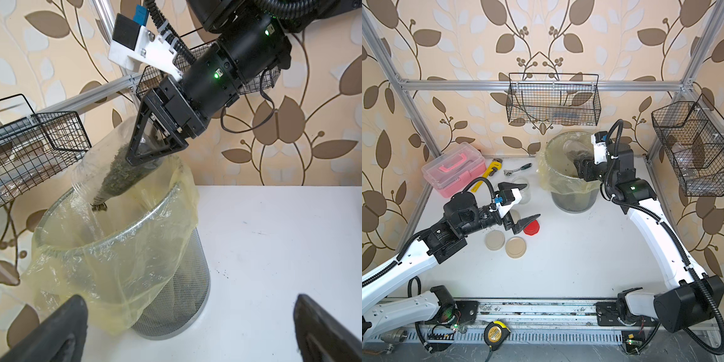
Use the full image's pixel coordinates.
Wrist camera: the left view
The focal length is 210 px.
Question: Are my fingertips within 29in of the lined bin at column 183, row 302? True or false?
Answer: true

